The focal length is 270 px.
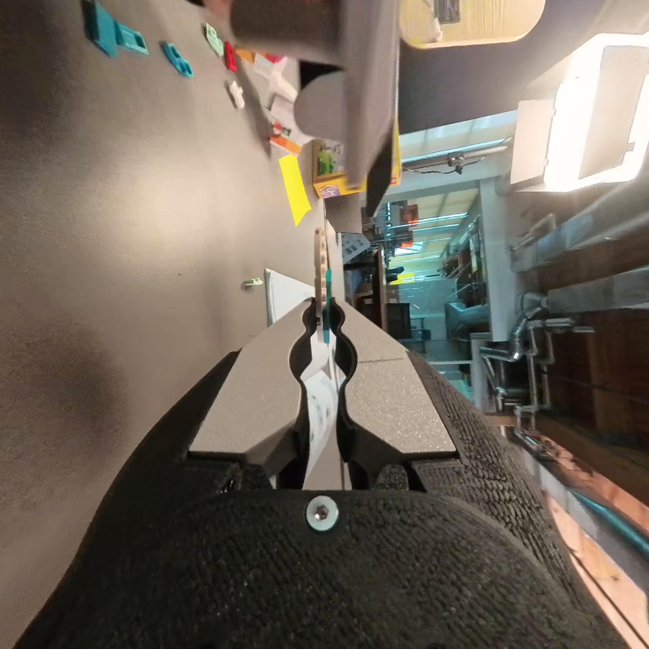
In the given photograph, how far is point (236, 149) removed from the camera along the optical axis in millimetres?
225

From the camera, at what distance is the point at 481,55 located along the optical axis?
1.53 meters

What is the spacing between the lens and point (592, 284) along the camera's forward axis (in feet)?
9.53

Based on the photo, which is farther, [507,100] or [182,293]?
[507,100]

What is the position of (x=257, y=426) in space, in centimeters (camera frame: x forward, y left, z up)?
(7.1, 1.7, -2.6)

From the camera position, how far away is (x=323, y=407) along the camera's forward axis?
0.35 m

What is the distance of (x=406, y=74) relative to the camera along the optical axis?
64.29 inches

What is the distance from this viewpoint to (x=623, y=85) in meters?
0.42

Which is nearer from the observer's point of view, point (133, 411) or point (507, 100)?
point (133, 411)

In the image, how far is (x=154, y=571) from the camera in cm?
4.3

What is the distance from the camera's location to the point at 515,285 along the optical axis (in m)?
4.61

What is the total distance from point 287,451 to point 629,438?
495.2cm

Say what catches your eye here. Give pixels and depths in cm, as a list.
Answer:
- plate (319, 261): 12.7 cm
- yellow box (330, 168): 44.9 cm

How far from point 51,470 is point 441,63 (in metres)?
2.28

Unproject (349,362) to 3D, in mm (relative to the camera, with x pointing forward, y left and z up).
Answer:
(98, -9, -14)

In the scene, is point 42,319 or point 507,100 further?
point 507,100

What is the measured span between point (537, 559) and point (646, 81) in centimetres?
72.0

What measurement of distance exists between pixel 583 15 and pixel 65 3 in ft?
7.64
